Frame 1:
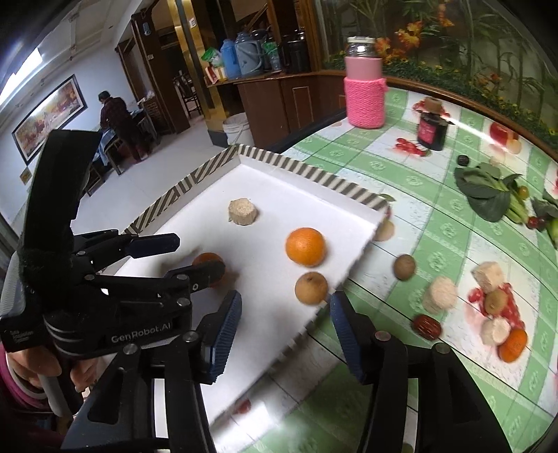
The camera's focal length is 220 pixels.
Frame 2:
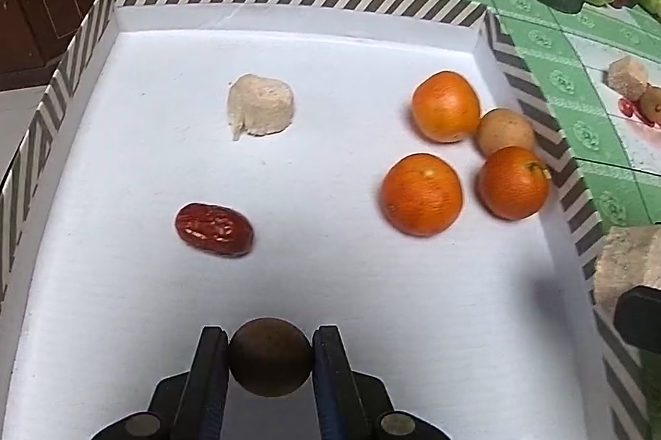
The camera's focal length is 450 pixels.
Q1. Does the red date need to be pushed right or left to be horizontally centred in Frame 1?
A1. left

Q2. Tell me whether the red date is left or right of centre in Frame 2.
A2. left

